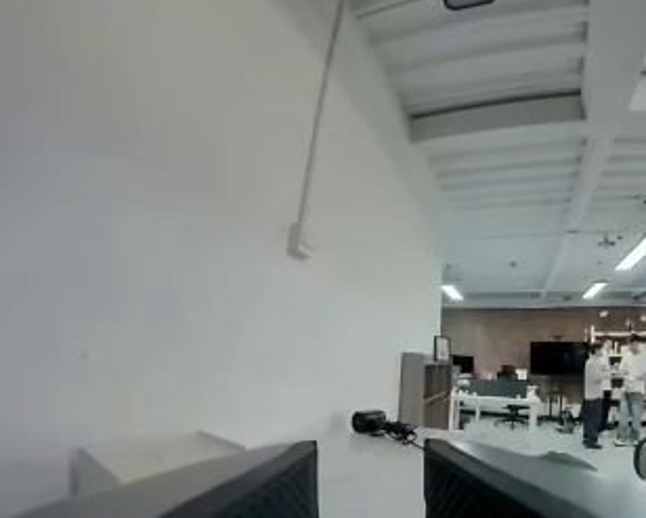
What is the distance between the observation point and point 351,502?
461 mm

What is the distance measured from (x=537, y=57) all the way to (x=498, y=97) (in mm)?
388

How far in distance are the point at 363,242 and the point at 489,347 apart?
4467mm

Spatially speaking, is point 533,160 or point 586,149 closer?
point 586,149

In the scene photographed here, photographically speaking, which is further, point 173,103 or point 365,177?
point 365,177

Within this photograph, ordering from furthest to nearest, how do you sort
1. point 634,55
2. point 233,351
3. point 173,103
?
point 634,55, point 233,351, point 173,103

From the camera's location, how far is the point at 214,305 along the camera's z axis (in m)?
0.70

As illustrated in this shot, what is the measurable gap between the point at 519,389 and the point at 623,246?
249.2 centimetres

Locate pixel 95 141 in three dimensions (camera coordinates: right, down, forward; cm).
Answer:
(-40.0, -20.9, 50.0)

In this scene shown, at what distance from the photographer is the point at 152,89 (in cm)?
58.8

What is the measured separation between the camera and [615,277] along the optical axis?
3.84 metres

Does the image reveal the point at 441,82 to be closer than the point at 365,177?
No

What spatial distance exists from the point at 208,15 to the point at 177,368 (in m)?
0.82

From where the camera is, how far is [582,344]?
3892 millimetres

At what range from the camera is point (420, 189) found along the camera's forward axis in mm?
2207

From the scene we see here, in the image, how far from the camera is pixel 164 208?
61.6 cm

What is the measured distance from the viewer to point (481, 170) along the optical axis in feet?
8.34

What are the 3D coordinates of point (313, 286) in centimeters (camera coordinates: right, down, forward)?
(-3.2, 8.8, 102.8)

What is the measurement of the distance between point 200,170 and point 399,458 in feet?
2.78

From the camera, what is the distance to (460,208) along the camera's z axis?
3.25 m

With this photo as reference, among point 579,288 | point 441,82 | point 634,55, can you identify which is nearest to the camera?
point 634,55

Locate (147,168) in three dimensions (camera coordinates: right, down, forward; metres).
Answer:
(-0.340, -0.176, 0.587)

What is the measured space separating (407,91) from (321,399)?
72.82 inches
